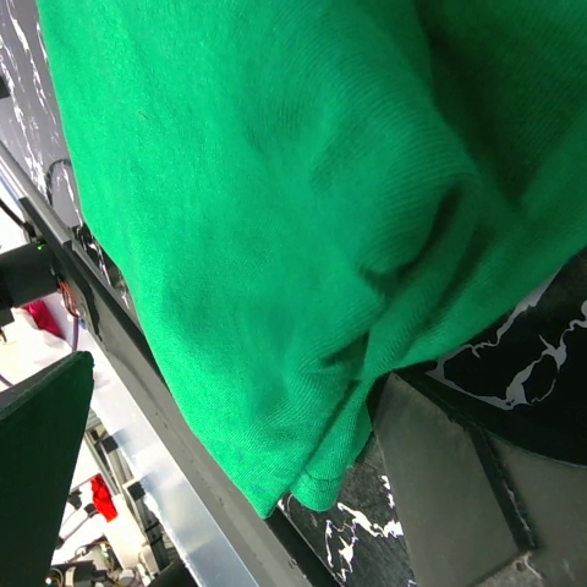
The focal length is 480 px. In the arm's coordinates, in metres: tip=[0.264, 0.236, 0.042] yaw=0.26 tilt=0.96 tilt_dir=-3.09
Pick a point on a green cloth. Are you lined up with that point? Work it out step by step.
Green cloth: at (417, 159)
Going straight down, the gripper lands at: (227, 361)
Error right in the picture ≈ 0.053 m
Error up in the picture ≈ 0.087 m
Picture right, in the arm's axes = (cos(yaw), sin(yaw)) = (cos(0.26), sin(0.26)) = (0.966, 0.257)
Picture up, in the arm's axes = (-sin(yaw), cos(yaw)) = (-0.257, 0.966)
Move = error right × picture right + error up × picture up = 0.053 × (0.966, 0.257) + 0.087 × (-0.257, 0.966) = (0.029, 0.098) m
New position = tip + move = (0.264, 0.236) + (0.029, 0.098) = (0.293, 0.334) m
Distance to move = √(0.029² + 0.098²) = 0.102 m
Lined up (within 0.02 m)? 0.102 ≥ 0.02, so no
